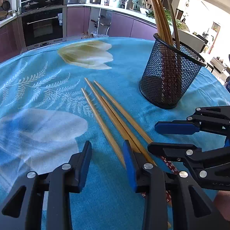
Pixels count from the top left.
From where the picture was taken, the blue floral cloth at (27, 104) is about 140 millimetres away.
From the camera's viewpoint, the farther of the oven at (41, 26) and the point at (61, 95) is the oven at (41, 26).
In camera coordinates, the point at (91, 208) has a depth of 89 millimetres.
